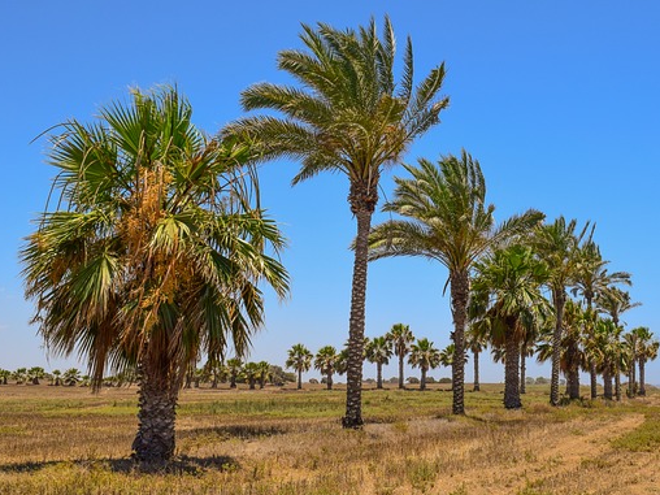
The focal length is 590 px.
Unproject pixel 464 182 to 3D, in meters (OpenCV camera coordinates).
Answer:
(6.96, -3.36, 30.34)

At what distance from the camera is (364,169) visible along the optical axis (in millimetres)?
23847

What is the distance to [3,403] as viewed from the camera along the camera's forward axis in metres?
50.7

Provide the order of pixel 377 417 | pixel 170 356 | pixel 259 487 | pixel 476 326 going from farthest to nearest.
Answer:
1. pixel 476 326
2. pixel 377 417
3. pixel 170 356
4. pixel 259 487

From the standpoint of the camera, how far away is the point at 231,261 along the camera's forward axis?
44.3 ft

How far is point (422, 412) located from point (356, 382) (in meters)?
11.0

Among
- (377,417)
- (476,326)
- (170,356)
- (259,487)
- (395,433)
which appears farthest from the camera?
(476,326)

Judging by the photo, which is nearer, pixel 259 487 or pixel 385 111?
pixel 259 487

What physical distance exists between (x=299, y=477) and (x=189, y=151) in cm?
779

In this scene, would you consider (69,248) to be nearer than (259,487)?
No

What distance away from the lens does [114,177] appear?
1408 centimetres

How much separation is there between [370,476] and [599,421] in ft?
63.9

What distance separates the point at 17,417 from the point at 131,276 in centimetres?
2277

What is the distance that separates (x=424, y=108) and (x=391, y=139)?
76.7 inches

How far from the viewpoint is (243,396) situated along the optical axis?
219 feet

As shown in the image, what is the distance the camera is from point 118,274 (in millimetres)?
12720

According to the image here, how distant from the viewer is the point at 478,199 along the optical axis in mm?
30509

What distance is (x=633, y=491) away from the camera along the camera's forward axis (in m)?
10.9

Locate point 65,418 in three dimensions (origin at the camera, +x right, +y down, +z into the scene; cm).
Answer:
(-1312, 853, 3005)

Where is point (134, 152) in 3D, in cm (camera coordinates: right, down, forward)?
(-453, -220, 1404)

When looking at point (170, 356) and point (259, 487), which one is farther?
point (170, 356)

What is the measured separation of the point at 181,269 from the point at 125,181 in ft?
9.23

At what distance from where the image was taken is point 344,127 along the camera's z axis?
22.5 meters
